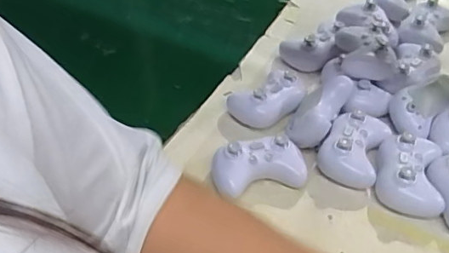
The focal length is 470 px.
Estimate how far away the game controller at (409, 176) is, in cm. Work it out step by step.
Edges: (409, 134), (409, 216)
Actual span: about 9.8 cm
Apparent span = 216 - 134 = 82 px
Depth = focal length * actual span / apparent span = 470 * 9.8 / 82 = 56.2 cm
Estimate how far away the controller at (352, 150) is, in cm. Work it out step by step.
Edges: (366, 114), (341, 185)
Actual span: about 9.4 cm
Apparent span = sqrt((366 - 341)^2 + (185 - 114)^2) = 75 px
Depth = focal length * actual span / apparent span = 470 * 9.4 / 75 = 58.9 cm
